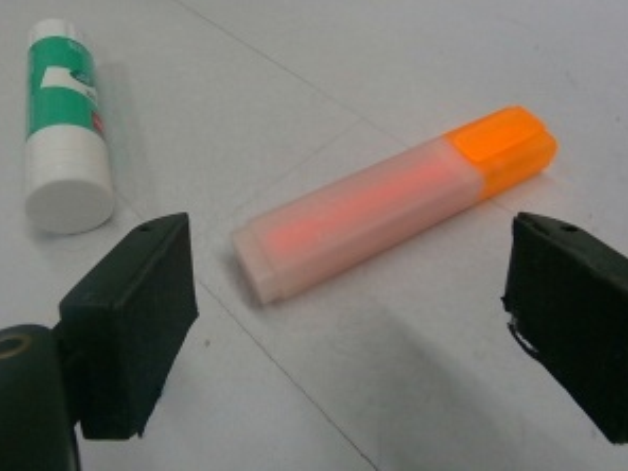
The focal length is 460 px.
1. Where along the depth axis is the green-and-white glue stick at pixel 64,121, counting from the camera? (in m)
About 0.151 m from the camera.
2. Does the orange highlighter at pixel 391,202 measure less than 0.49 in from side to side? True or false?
false
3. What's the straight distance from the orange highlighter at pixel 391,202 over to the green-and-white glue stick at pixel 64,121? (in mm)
Looks like 110 mm.
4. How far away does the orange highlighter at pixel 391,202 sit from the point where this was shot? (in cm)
Close to 14.4 cm.
